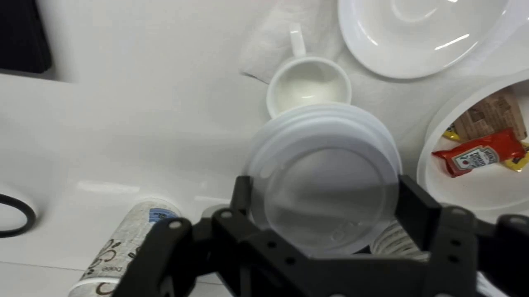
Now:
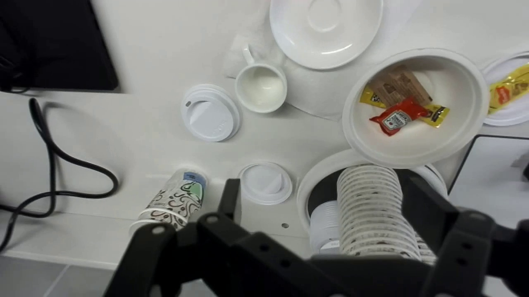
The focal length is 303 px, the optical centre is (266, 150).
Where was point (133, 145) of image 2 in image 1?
[67, 163]
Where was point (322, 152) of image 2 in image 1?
hidden
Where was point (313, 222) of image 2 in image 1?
hidden
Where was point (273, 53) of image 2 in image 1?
[323, 45]
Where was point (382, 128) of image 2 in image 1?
[448, 167]
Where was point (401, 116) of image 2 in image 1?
[486, 155]
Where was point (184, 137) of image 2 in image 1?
[156, 156]
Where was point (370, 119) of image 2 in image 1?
[433, 152]
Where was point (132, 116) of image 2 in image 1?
[71, 119]
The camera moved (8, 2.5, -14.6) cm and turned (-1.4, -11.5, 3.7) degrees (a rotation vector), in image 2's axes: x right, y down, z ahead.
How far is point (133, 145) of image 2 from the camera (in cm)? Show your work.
Same point in image 1: (67, 163)
Lens distortion: small
With the camera's turn undone = (67, 163) rotated by (1.4, 11.5, -3.7) degrees = (146, 164)
Parallax in y = 164 - 145 = 19 px
Pixels from centre = 164 - 150 = 14 px
Depth = (focal length · move down - pixels from centre · move ahead) / parallax = (303 · 2.5 - 14 · (-14.6)) / 19 = (757.5 - (-204.4)) / 19 = 961.9 / 19 = 50.6 cm
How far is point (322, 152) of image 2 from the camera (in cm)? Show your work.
Same point in image 1: hidden, so can't triangulate
Depth ≈ 46.0 cm
